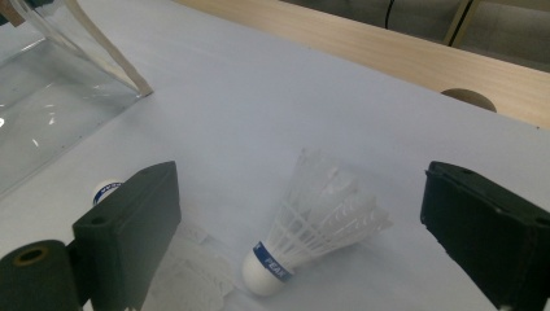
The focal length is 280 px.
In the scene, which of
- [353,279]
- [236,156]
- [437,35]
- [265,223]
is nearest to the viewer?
[353,279]

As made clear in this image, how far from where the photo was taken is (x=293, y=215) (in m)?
0.146

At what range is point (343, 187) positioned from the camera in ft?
0.444

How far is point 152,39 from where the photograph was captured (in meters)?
0.326

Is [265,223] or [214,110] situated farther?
[214,110]

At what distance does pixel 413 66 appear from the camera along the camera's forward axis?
0.952 ft

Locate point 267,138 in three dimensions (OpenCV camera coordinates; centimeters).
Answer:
(-0.5, -1.4, 22.4)

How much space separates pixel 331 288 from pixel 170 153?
15.3 cm

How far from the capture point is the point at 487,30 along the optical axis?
47.99 inches

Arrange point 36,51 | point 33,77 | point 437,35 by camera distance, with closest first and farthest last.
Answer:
point 33,77 < point 36,51 < point 437,35

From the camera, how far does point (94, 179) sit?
0.216 m

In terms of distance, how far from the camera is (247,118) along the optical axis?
23.9cm

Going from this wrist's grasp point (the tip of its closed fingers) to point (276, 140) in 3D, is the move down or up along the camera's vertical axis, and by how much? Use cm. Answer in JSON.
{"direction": "up", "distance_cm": 2.0}

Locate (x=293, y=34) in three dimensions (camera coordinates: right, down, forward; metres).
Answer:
(0.024, -0.147, 0.341)

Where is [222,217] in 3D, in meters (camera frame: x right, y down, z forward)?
(-0.034, 0.041, 0.188)

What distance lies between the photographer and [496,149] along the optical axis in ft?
0.658

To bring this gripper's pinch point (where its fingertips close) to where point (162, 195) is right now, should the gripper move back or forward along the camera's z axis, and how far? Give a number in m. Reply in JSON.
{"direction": "back", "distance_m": 0.028}

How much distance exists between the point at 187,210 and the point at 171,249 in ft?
0.089

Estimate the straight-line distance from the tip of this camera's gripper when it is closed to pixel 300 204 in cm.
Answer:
3.7

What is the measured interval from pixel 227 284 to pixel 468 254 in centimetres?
12.8

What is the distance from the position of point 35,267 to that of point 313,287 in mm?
135

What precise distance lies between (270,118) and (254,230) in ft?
0.318

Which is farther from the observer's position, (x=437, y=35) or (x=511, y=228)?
(x=437, y=35)

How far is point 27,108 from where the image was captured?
0.272m

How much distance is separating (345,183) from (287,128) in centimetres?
10.3

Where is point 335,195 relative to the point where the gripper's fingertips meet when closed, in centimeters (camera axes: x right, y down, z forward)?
(2.1, 1.1, 2.4)

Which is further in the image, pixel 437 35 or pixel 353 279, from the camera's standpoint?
pixel 437 35
